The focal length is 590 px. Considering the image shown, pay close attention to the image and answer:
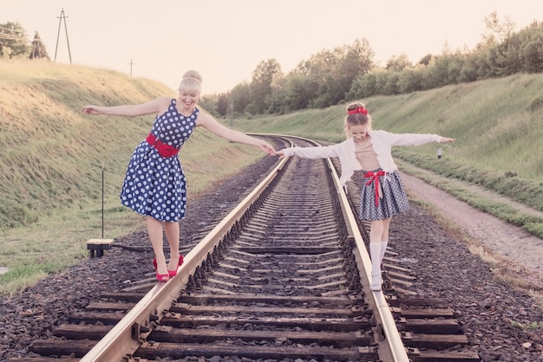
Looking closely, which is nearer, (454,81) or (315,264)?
(315,264)

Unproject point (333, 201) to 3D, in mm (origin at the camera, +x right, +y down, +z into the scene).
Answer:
(1059, 348, 10016)

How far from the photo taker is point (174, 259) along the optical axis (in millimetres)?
4695

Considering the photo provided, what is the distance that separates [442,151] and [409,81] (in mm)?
39821

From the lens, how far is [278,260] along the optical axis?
610 cm

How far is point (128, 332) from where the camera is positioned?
346 cm

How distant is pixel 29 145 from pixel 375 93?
205ft

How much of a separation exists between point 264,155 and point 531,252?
63.9ft

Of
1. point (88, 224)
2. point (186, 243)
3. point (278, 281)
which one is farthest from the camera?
point (88, 224)

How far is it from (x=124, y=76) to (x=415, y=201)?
26.0 meters

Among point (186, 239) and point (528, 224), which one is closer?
point (186, 239)

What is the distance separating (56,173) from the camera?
40.7ft

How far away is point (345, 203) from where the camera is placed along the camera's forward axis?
8.42 meters

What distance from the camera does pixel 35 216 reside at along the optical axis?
10.1m

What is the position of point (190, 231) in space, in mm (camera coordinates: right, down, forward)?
(-1078, 675, 7801)

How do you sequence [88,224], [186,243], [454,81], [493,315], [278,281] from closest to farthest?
[493,315]
[278,281]
[186,243]
[88,224]
[454,81]

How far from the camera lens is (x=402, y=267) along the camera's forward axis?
19.5 feet

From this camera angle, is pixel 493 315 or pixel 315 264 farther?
pixel 315 264

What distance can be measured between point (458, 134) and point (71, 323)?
24.8 m

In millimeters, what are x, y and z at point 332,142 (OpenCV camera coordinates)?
(3944, -2490, 37844)

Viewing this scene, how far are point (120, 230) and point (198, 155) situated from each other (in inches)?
535

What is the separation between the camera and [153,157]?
4383mm

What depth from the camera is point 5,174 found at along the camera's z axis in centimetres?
1091
